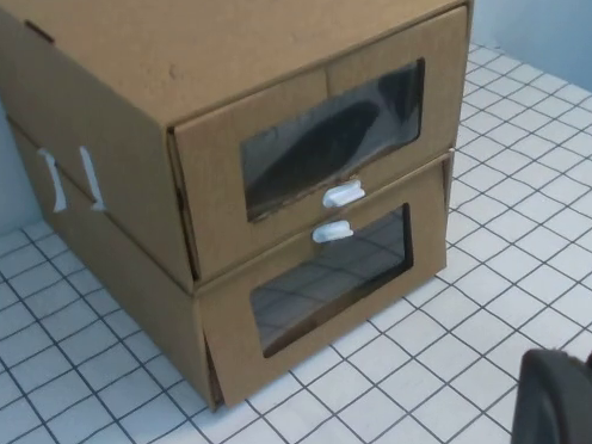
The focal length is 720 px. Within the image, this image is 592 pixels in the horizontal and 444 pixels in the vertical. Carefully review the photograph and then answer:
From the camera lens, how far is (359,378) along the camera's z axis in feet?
2.025

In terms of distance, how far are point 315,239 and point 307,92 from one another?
0.130m

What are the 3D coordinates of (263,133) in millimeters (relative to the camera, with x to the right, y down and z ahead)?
(-21, -58, 472)

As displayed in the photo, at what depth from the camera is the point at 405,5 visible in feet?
1.727

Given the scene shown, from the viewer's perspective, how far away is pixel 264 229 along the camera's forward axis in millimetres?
518

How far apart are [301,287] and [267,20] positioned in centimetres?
21.0

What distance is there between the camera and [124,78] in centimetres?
45.8

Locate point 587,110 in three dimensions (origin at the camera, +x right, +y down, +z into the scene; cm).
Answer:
(37.0, -14.1, 93.2)

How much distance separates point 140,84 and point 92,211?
0.195 m

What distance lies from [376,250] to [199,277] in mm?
190

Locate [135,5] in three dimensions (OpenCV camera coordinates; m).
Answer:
(-0.118, -0.159, 0.541)

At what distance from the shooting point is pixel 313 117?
1.625 ft

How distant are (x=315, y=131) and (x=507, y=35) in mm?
732

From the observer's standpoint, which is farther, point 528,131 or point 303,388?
point 528,131

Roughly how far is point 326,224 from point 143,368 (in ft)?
0.712

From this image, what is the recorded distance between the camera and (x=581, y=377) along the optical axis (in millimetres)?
102

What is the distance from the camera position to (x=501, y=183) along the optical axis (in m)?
0.823

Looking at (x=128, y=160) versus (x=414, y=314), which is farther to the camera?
(x=414, y=314)

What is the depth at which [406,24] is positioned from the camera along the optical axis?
510 mm

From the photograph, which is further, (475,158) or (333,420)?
(475,158)

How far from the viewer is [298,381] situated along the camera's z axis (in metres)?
0.618
